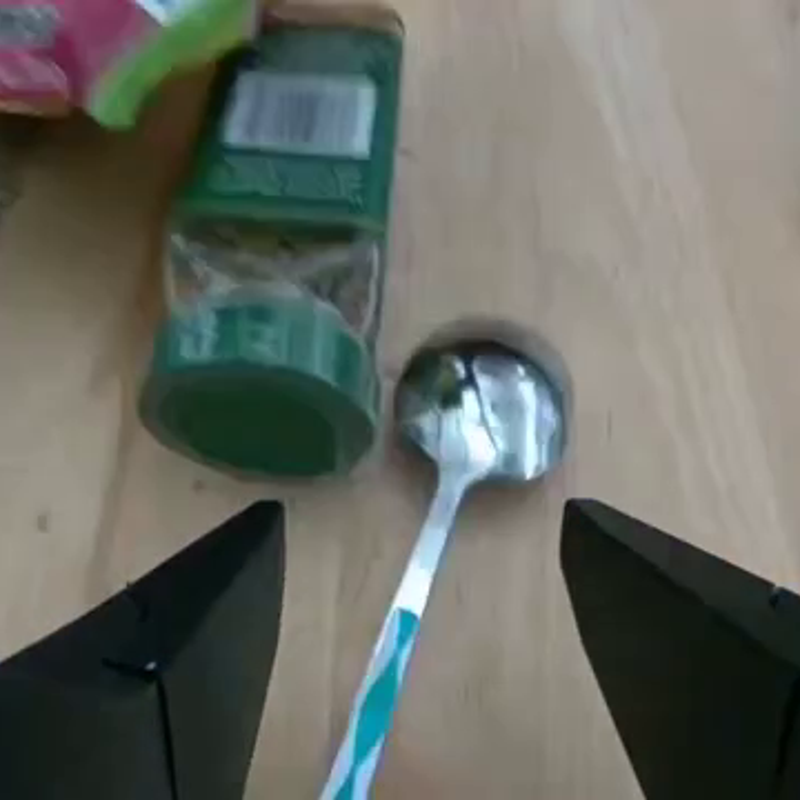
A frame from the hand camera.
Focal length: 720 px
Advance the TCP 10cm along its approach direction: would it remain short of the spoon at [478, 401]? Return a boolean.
false
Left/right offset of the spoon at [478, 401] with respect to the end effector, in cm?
right: 1.6
